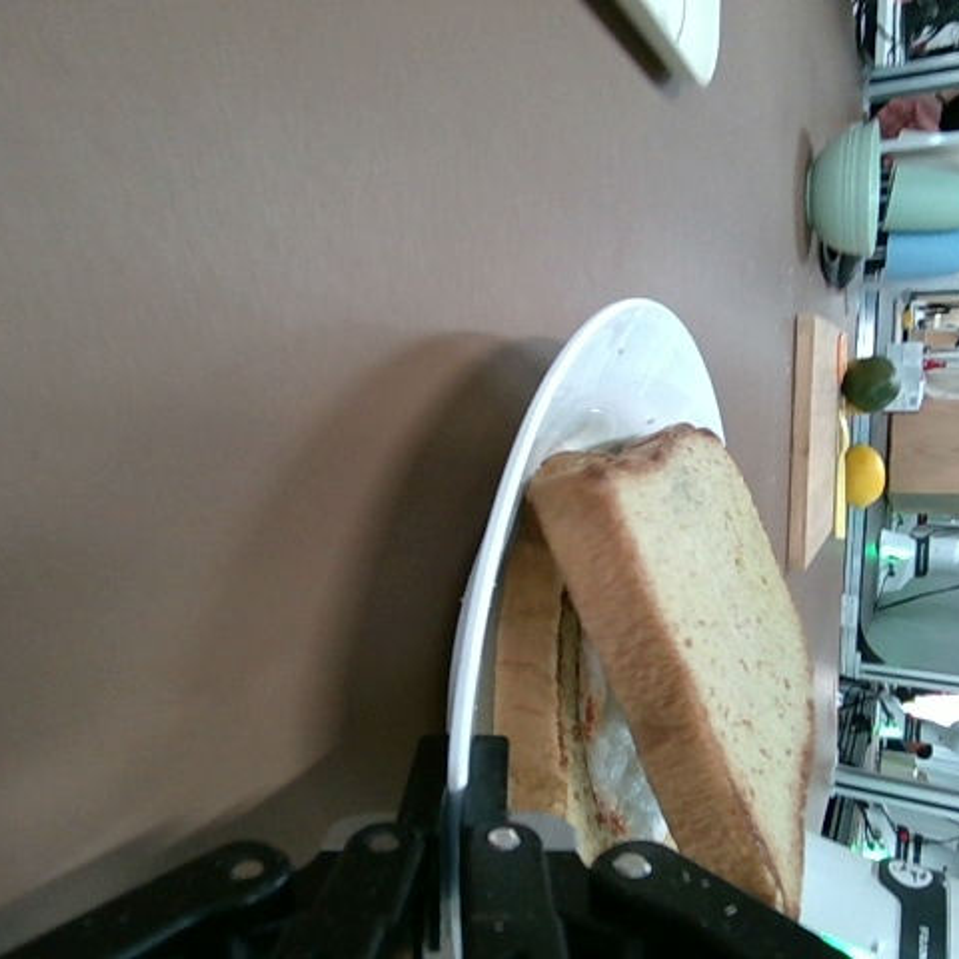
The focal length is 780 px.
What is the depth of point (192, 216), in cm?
12.3
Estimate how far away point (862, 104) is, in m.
1.165
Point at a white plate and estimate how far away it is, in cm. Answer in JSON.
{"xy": [630, 374], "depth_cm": 22.8}
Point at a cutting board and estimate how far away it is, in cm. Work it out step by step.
Position in the image: (816, 388)
Endpoints: (808, 565), (821, 317)
Size in the image = √((821 - 808)² + (565 - 317)²) = 248 px
Real size ≈ 24.1 cm
Depth = focal length · real size / size in the image = 780 · 24.1 / 248 = 75.8 cm
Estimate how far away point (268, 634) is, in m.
0.141
